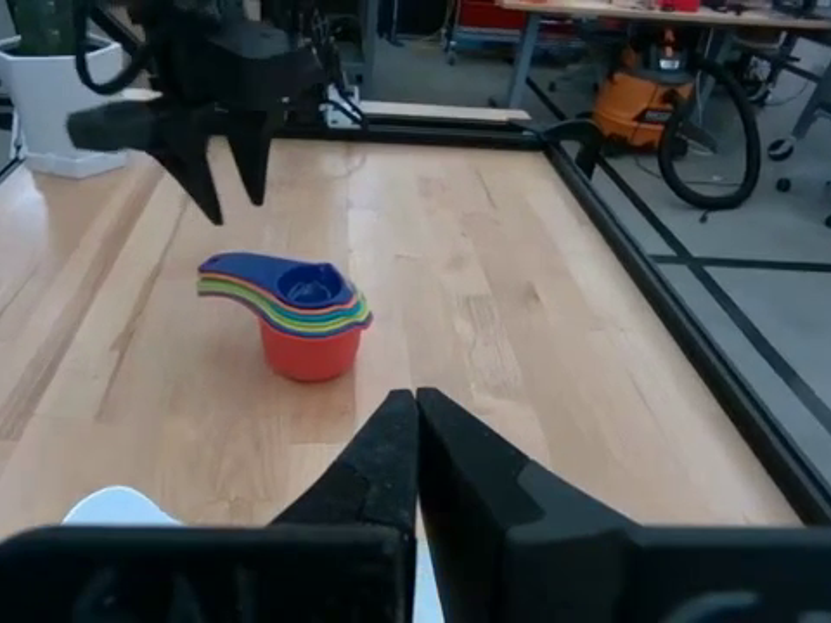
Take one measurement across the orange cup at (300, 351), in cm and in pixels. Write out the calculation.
Physical size ≈ 7.2 cm
Edges: (263, 348), (356, 356)
Apparent size = √((356 - 263)² + (356 - 348)²) = 93 px
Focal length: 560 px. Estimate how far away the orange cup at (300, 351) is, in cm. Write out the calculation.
Distance from the camera = focal length × physical size / apparent size = 560 × 7.2 / 93 = 43.4 cm
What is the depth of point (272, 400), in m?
0.424
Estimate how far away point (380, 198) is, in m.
0.690
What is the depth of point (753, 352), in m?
1.888
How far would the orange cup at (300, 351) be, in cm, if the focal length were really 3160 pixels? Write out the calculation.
Distance from the camera = focal length × physical size / apparent size = 3160 × 7.2 / 93 = 244.6 cm
